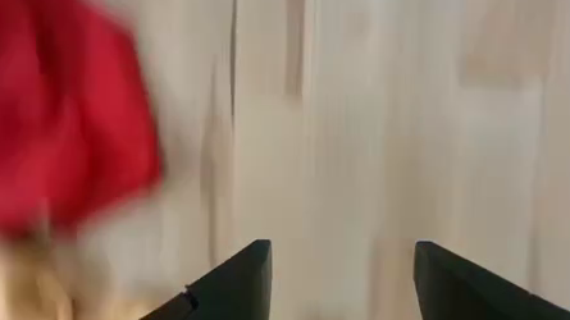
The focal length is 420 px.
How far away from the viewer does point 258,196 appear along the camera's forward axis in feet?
0.872

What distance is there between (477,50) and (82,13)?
251 millimetres

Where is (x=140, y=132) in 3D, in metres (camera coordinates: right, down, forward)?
(-0.092, -0.017, 0.272)

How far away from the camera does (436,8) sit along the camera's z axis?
238 mm

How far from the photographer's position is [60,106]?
285 millimetres

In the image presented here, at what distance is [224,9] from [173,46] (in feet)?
0.139

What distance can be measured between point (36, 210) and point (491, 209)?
0.270 metres

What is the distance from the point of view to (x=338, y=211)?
0.827 ft

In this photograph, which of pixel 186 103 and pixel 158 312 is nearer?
pixel 158 312

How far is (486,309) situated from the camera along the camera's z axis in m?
0.068

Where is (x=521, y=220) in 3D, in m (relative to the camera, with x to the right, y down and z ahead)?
(0.134, 0.034, 0.225)

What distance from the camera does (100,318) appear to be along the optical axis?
275 millimetres

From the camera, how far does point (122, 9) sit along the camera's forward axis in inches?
11.54

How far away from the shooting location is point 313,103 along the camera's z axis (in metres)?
0.257

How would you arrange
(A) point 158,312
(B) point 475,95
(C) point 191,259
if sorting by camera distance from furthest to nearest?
(C) point 191,259, (B) point 475,95, (A) point 158,312

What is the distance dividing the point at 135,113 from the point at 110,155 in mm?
32

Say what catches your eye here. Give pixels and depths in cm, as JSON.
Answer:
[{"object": "red cloth", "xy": [9, 144], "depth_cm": 27.1}]
